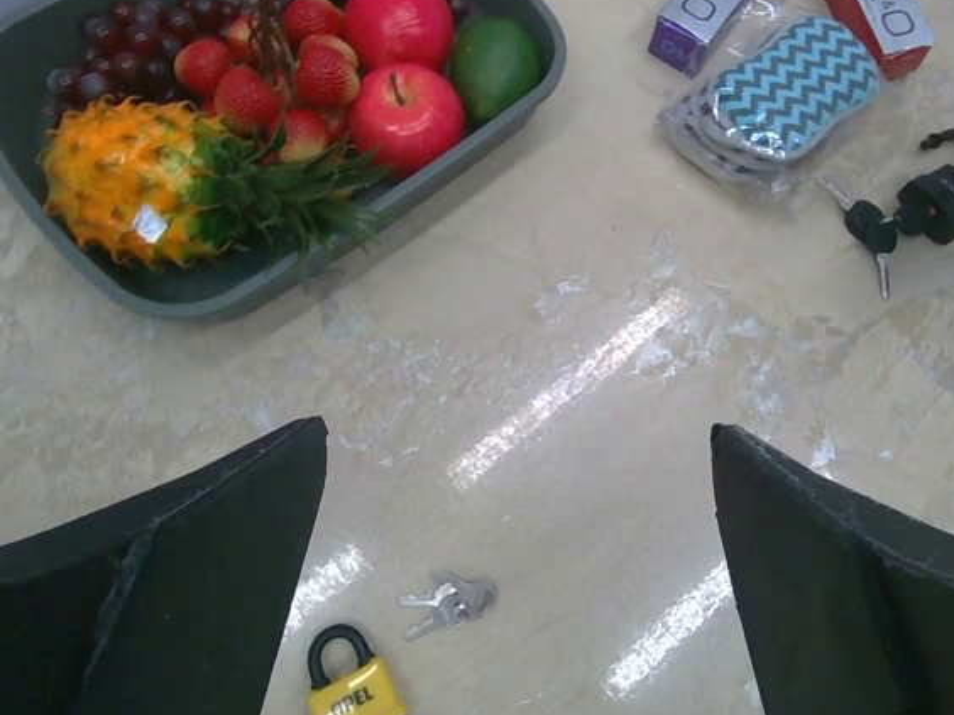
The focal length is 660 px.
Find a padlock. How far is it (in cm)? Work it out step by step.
Position in the image: (362, 702)
Edge pixels: (310, 680), (390, 676)
Size in pixels = sqrt((390 - 310)^2 + (680 - 676)^2) = 80 px
Real size ≈ 4.5 cm
Depth = focal length * real size / size in pixels = 660 * 4.5 / 80 = 37.1 cm
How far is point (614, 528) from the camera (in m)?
0.425
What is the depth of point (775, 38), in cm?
50.9
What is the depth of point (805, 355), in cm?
48.1
